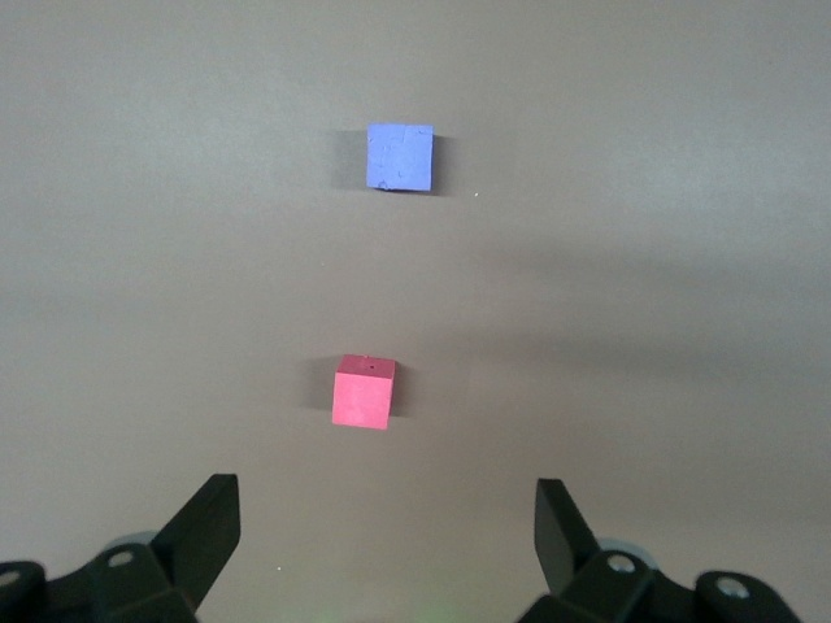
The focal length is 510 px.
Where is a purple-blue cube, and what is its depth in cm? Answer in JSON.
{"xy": [399, 161], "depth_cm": 47.6}
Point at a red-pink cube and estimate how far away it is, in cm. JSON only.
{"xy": [361, 403], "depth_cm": 53.7}
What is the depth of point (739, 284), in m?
0.562
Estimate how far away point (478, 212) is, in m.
0.545
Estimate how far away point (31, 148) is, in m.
0.532
